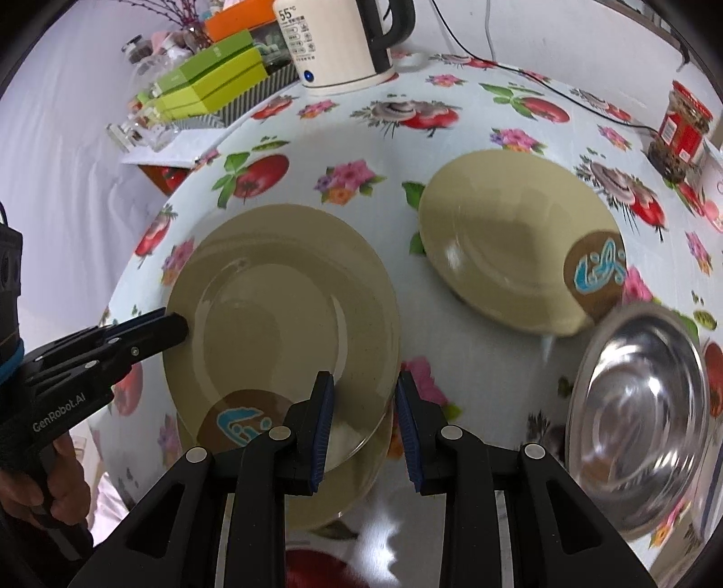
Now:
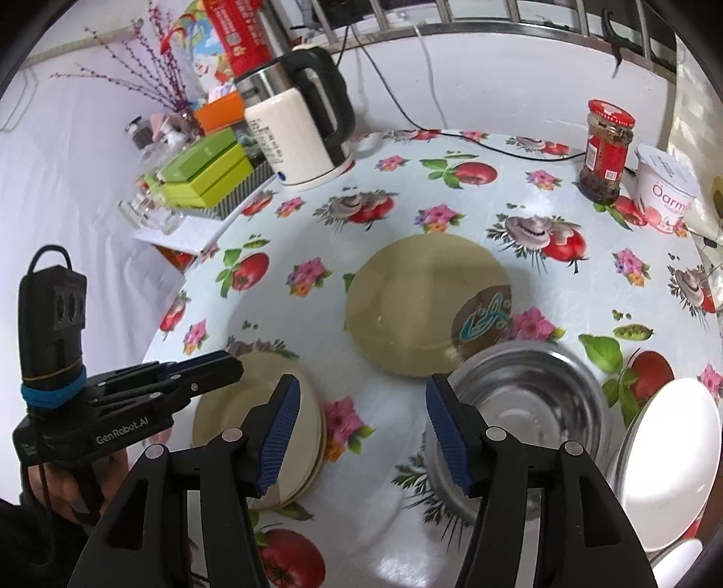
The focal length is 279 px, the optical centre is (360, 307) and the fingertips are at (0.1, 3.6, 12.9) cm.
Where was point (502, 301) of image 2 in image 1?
[615, 251]
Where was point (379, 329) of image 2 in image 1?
[471, 259]
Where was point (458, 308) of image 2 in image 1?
[568, 249]
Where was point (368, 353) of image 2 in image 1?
[458, 288]
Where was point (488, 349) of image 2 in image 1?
[617, 309]
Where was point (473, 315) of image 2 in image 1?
[585, 261]
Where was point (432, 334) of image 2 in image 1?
[538, 276]
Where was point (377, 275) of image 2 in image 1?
[463, 189]
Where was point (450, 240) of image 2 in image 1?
[547, 165]
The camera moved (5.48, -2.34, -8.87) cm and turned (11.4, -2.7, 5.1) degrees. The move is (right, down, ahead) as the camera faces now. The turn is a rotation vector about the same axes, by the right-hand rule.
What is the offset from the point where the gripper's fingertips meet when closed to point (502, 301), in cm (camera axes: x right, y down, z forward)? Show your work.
In image 1: (615, 251)
Lens distortion: too large to triangulate
Depth ~ 21.0 cm
Right of the camera ~ 11.7 cm
Down from the camera ~ -0.5 cm
From the fingertips = (right, down, depth) - fingertips = (11.7, -0.5, 21.0) - (0.1, 3.6, 12.9) = (11.6, -4.1, 8.1) cm
If I closed now, would that point be between the fingertips? no
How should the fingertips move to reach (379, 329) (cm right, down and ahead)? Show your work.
In image 1: (471, 259)
Lens distortion: small
Corrected for the turn = (471, 259) rotated by (-11.4, 2.7, -5.1) degrees = (482, 304)
Shift in x = 482 - 379 = 103 px
Pixels from centre = 482 - 360 = 122 px
Depth = (focal length * move right - pixels from centre * move ahead) / shift = (279 * 5.48 - 122 * (-8.87)) / 103 = (1528.92 - (-1082.14)) / 103 = 2611.06 / 103 = 25.4 cm
Right of the camera = (x - centre x) * depth / focal length = (379 - 360) * 25.4 / 279 = 1.7 cm
Down from the camera = (y - centre y) * depth / focal length = (329 - 307) * 25.4 / 279 = 2.0 cm
From the fingertips = (right, down, depth) - fingertips = (1.7, 2.0, 25.4) - (0.1, 3.6, 12.9) = (1.6, -1.6, 12.5) cm
If I closed now, would that point be between the fingertips? no
